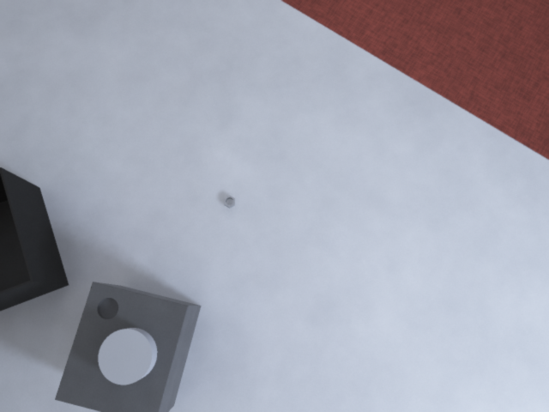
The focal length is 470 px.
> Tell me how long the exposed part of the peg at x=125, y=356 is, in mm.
15
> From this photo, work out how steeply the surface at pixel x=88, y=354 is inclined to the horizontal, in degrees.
0
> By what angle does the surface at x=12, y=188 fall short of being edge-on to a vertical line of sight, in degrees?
0
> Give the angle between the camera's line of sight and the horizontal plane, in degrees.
78
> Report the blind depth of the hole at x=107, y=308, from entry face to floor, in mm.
5
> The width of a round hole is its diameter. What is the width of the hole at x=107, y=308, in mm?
15
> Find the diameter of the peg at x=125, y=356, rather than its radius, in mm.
36
